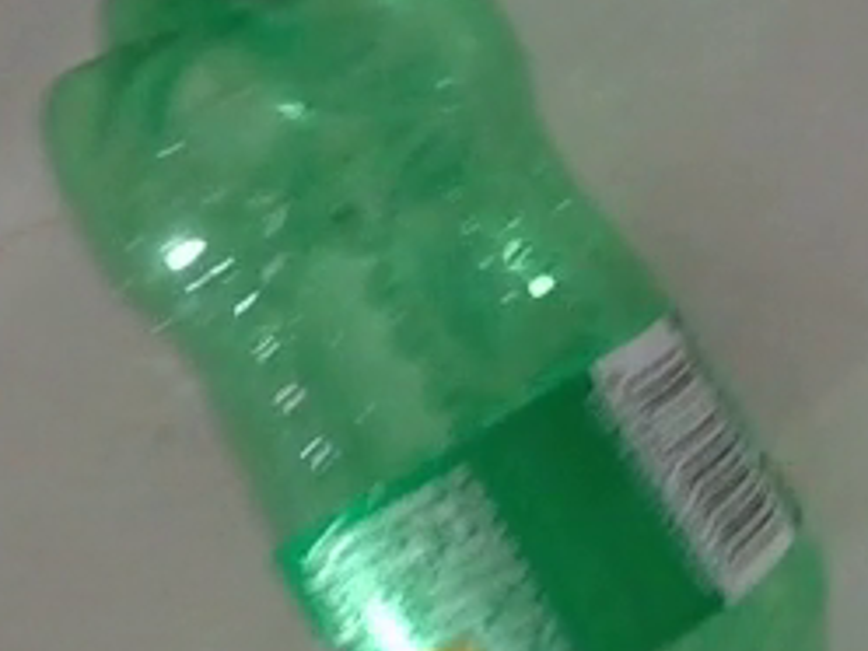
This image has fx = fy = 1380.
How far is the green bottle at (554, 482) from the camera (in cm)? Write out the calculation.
True size ≈ 5.6 cm
Endpoints: (316, 624), (716, 386)
Apparent size = sqrt((716 - 316)^2 + (624 - 386)^2) = 465 px
Depth = focal length * true size / apparent size = 1380 * 5.6 / 465 = 16.6 cm
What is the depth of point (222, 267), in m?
0.168
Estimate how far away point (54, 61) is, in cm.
21.9
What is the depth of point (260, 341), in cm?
16.7
